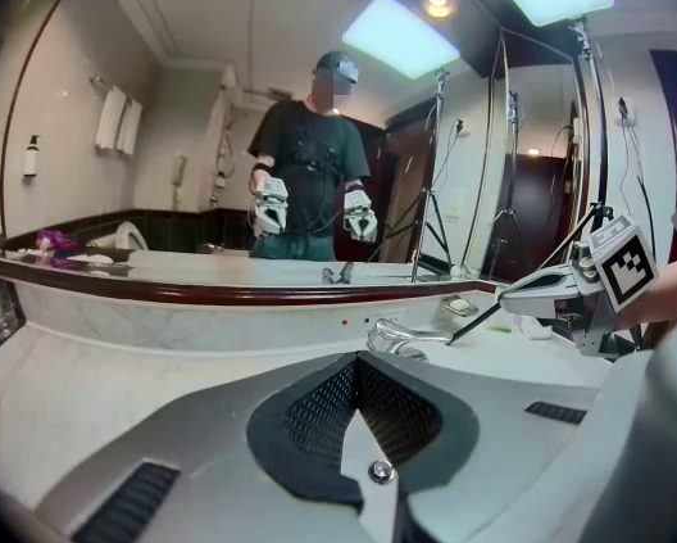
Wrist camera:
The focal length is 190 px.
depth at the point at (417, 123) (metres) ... 1.35
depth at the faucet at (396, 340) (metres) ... 0.28
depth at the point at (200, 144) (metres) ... 1.19
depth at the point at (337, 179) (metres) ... 0.86
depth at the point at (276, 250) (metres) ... 0.88
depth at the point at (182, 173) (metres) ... 1.21
